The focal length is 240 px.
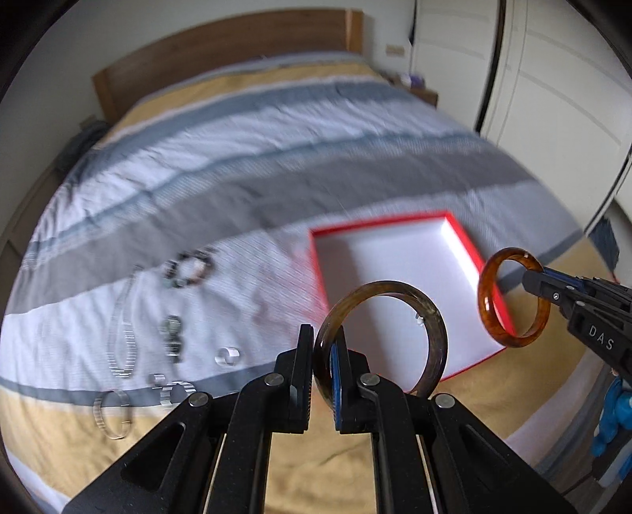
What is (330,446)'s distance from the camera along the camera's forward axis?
0.185 metres

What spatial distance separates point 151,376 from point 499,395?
1.357 ft

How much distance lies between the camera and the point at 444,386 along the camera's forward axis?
0.716 feet

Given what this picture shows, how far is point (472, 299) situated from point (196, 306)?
0.356 m

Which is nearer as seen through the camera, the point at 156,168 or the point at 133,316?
the point at 133,316

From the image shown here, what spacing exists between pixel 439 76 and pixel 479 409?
198.2 cm

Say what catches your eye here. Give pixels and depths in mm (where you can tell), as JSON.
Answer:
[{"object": "wooden headboard", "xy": [221, 55]}, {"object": "silver chain", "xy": [122, 339]}, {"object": "dark brown bangle", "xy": [430, 316]}, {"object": "red box", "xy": [395, 272], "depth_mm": 303}, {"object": "beaded bracelet", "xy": [191, 269]}, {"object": "amber bangle", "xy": [488, 300]}]

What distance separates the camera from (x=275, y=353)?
0.793ft

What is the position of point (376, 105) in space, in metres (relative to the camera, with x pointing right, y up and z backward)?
(0.197, 0.584, -0.713)

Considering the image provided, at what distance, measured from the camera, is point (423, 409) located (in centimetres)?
6.8

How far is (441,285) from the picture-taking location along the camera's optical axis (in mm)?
291

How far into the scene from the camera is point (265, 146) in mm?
503

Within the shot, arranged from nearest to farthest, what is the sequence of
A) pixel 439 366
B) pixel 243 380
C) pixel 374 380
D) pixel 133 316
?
pixel 374 380
pixel 439 366
pixel 243 380
pixel 133 316

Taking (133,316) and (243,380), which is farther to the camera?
(133,316)

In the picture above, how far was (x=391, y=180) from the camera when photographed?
41.4cm

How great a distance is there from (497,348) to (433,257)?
0.155 m

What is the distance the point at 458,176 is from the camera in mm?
433

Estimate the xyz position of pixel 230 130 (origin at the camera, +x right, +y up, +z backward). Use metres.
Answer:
(-0.260, 0.397, -0.582)
